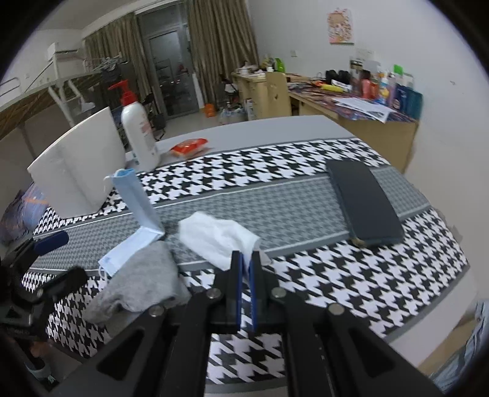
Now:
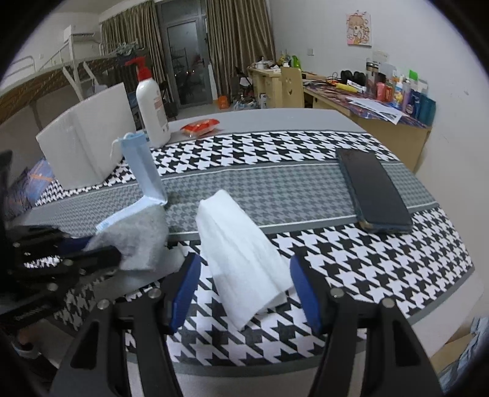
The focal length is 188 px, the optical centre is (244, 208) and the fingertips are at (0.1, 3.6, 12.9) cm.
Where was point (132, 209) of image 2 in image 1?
[132, 243]
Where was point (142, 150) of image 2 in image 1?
[134, 187]
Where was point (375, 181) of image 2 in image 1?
[365, 192]
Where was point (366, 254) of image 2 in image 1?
[359, 270]
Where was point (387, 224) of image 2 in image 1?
[378, 239]
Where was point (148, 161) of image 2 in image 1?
[142, 197]
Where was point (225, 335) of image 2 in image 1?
[232, 357]
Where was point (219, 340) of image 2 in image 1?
[227, 361]
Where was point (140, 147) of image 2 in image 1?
[132, 185]
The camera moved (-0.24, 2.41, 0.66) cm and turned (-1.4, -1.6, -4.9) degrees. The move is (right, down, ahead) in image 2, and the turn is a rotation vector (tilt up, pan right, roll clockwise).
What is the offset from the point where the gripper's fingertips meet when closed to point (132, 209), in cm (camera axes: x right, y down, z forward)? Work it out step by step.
Same point in image 1: (132, 243)
Lens distortion: too large to triangulate
Depth ≈ 20.1 cm
Right of the camera ≈ -13.8 cm
Down from the camera ≈ 0.2 cm
From the fingertips = (right, down, depth) − fingertips = (-13.8, 0.2, 20.1) − (0.1, 3.6, 12.9) = (-13.9, -3.4, 7.2) cm
Between the fingers? no
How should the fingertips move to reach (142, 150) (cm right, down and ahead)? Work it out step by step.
Same point in image 1: (134, 187)
Lens distortion: too large to triangulate
Depth ≈ 16.4 cm
Right of the camera ≈ -10.4 cm
Down from the camera ≈ -5.9 cm
From the fingertips = (right, down, depth) − fingertips = (-10.4, -5.9, 16.4) − (0.1, 3.6, 12.9) = (-10.5, -9.5, 3.5) cm
Between the fingers? no
